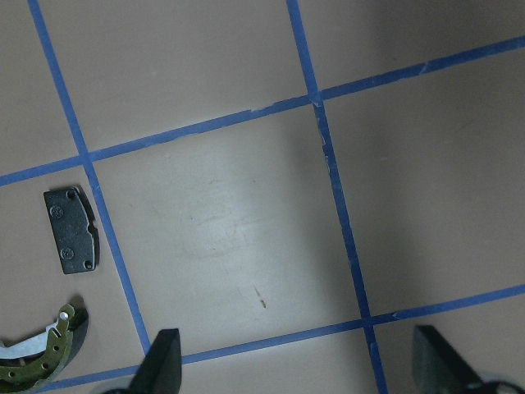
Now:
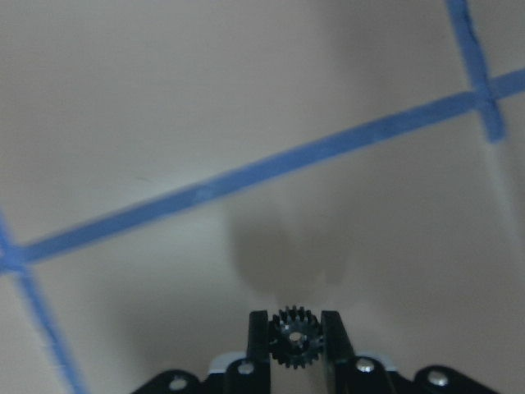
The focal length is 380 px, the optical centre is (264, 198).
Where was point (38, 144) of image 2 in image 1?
[343, 37]
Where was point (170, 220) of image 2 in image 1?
[404, 82]
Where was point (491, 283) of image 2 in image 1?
out of view
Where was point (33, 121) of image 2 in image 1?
[342, 25]
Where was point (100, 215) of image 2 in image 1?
[369, 77]
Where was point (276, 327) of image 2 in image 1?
on the gripper
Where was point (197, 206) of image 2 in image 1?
[419, 75]
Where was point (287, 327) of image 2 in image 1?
on the gripper
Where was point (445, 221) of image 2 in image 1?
out of view
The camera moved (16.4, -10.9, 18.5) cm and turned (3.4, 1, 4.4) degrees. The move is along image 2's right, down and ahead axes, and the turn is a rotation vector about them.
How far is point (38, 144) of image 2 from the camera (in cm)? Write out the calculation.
In image 1: (343, 37)
Lens distortion: small
Without the rotation = (343, 37) rotated by (-3.4, -1, -4.4) degrees = (323, 58)
Shift in x = 323 − 38 = 285 px
Pixels from centre = 323 − 264 = 59 px
Depth = (focal length × move right − pixels from centre × move ahead) ÷ shift = (380 × 16.4 − 59 × 18.5) ÷ 285 = (6232 − 1091.5) ÷ 285 = 5140.5 ÷ 285 = 18.0 cm
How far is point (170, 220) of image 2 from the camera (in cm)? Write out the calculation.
In image 1: (404, 82)
Lens distortion: small
Without the rotation = (404, 82) rotated by (-3.4, -1, -4.4) degrees = (386, 97)
Shift in x = 386 − 170 = 216 px
Pixels from centre = 386 − 264 = 122 px
Depth = (focal length × move right − pixels from centre × move ahead) ÷ shift = (380 × 16.4 − 122 × 18.5) ÷ 216 = (6232 − 2257) ÷ 216 = 3975 ÷ 216 = 18.4 cm
